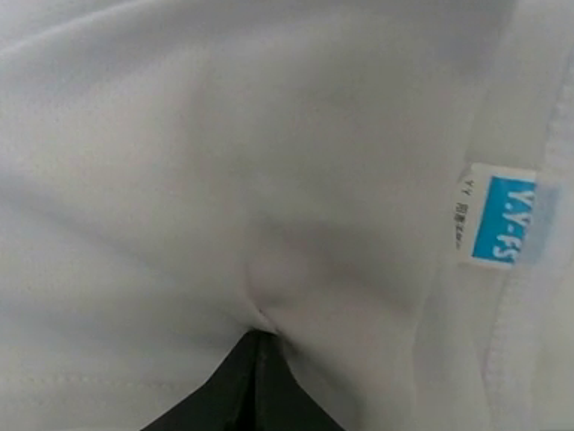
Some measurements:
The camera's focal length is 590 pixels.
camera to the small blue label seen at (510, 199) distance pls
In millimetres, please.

133 millimetres

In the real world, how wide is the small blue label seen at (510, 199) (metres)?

0.012 metres

